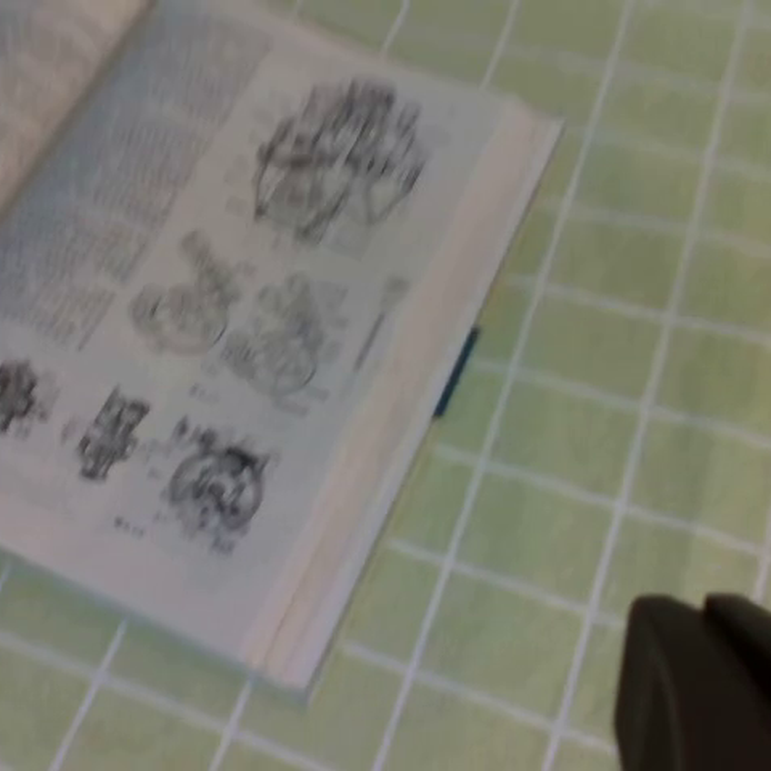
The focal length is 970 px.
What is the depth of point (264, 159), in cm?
40.6
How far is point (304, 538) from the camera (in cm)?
33.9
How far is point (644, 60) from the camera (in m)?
0.435
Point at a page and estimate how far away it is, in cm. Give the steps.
Position in the image: (126, 405)
Opposite edges: (15, 209), (372, 383)
Span in pixels = √((372 - 15)² + (383 - 209)²) = 397 px
Actual span ≈ 16.0 cm
Depth = focal length · actual span / span in pixels = 970 · 16.0 / 397 = 39.1 cm
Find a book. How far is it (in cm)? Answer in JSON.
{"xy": [146, 265], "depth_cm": 38.0}
